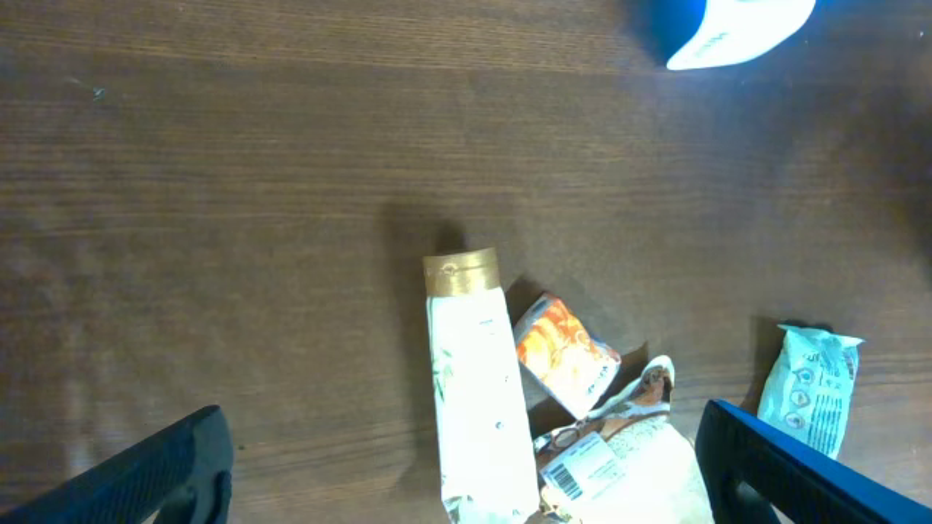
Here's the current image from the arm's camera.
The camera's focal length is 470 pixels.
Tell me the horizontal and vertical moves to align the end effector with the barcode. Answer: Move 2.5 inches right and 7.8 inches down to align with the barcode.
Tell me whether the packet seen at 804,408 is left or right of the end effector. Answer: Easy: right.
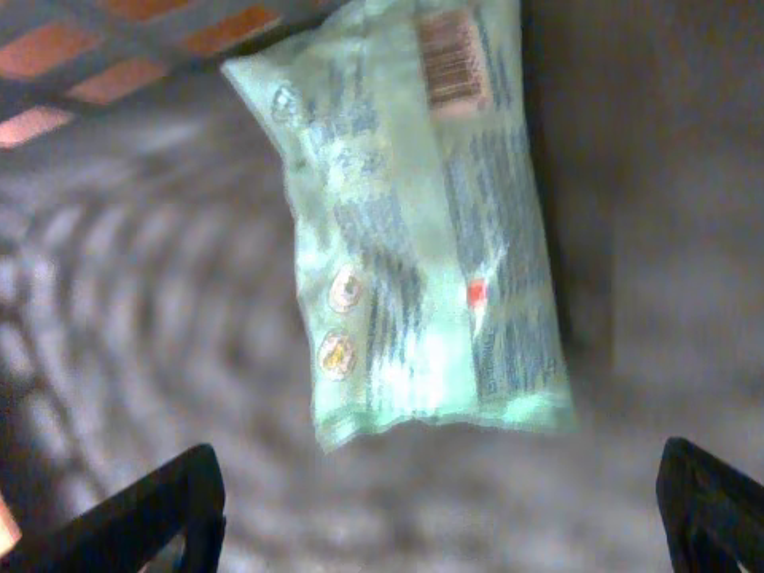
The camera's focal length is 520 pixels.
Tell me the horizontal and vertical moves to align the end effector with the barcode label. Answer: Move 0.1 inches right and 2.9 inches up to align with the barcode label.
